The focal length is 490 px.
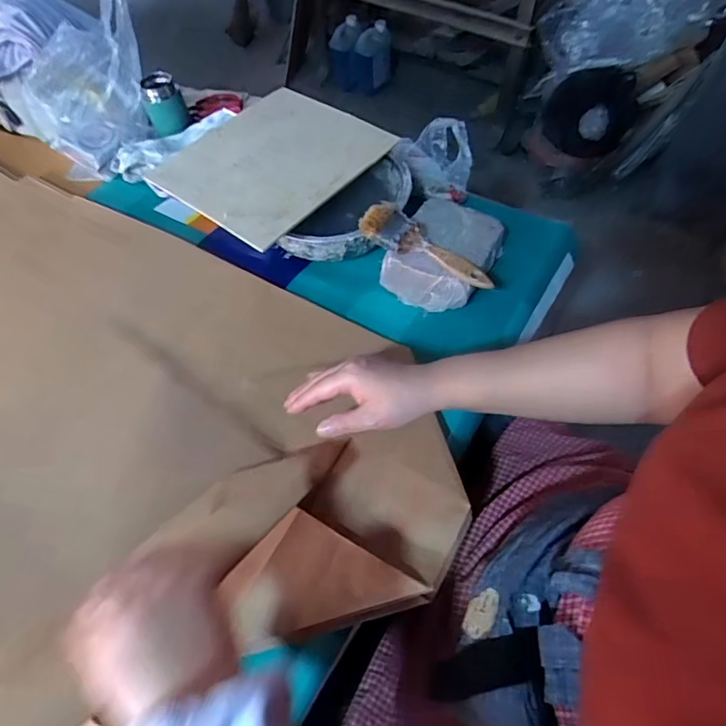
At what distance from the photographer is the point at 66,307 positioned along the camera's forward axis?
23.89 inches

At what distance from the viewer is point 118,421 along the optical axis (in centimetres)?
50.2

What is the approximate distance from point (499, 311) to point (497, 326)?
1.9cm

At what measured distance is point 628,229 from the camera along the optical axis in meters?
1.502

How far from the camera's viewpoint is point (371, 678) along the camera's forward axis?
51.9 centimetres

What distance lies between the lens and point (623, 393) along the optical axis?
1.344 ft

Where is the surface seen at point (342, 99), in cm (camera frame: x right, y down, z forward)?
(-9.4, -117.8, 217.3)

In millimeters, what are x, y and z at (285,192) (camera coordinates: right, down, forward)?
(-100, -221, 632)

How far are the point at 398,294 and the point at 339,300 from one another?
7.9 centimetres

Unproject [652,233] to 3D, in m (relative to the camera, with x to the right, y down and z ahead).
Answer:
(0.877, -0.393, 1.476)

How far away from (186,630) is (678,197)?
1.642 metres

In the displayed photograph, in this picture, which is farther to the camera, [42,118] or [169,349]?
[42,118]

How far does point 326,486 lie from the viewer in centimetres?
48.0

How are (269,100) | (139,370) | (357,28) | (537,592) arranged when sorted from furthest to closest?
(357,28) → (269,100) → (139,370) → (537,592)

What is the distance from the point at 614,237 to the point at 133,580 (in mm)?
1619

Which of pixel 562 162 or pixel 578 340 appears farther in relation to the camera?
pixel 562 162

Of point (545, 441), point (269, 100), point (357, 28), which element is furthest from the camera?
point (357, 28)

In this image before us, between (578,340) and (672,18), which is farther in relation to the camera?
(672,18)

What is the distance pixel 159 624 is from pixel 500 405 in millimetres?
312

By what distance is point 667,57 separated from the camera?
151.5 centimetres

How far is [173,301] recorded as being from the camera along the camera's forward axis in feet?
2.029

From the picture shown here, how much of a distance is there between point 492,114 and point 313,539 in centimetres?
169.6

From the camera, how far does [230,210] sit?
627 millimetres
